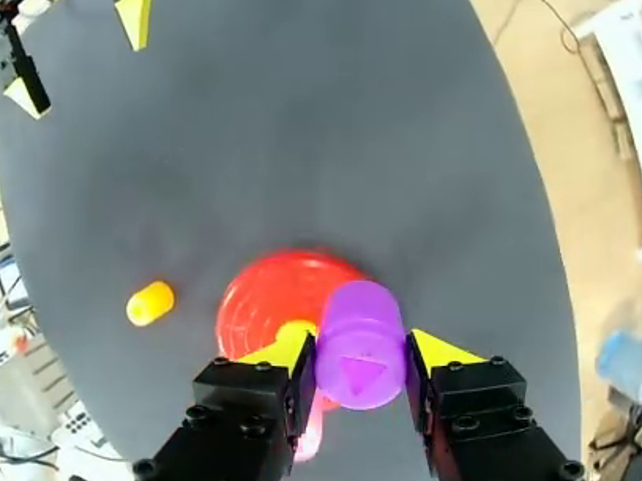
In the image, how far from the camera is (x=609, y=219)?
3.272ft

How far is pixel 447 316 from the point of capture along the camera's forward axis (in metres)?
0.324

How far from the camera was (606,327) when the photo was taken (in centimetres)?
106.9

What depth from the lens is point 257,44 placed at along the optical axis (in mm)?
295

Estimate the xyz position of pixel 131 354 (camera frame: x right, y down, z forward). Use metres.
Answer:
(-0.232, 0.138, 0.340)

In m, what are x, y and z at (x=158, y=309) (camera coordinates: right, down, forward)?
(-0.160, 0.069, 0.295)

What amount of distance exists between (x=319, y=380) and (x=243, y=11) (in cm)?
35.4

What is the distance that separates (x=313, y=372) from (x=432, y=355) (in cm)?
3.7

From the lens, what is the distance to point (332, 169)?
309 millimetres

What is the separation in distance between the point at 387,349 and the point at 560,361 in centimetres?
39.4

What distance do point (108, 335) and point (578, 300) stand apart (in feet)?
4.893

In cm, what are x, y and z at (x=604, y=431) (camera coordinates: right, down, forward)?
(158.0, 119.9, 117.4)

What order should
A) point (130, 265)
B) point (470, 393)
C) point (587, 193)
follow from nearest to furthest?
point (470, 393), point (130, 265), point (587, 193)

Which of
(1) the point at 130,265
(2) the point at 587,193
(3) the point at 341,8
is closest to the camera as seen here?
(3) the point at 341,8

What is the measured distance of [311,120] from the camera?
30.4cm

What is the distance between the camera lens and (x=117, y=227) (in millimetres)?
322

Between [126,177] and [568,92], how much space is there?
4.639 feet

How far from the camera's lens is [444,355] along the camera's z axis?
0.302 ft

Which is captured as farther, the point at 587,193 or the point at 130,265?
the point at 587,193

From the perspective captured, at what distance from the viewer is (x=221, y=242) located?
32.1 centimetres

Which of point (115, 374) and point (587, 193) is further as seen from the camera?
point (587, 193)

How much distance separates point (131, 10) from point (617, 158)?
159.1 centimetres

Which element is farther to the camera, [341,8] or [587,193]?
[587,193]
